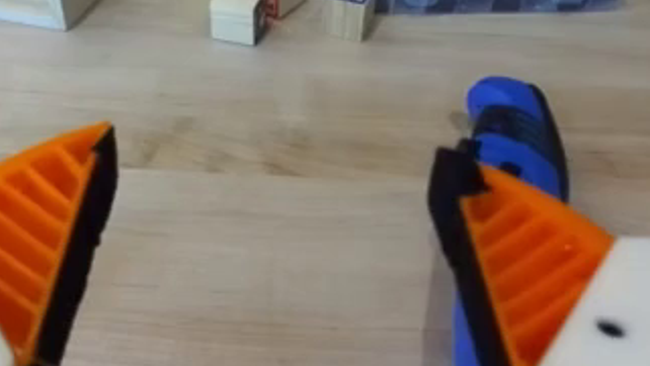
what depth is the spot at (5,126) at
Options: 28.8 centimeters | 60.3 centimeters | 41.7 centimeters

41.7 centimeters

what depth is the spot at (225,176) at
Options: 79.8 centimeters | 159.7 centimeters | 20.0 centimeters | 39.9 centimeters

39.9 centimeters

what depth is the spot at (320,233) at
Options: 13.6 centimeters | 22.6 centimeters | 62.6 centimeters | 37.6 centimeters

37.6 centimeters

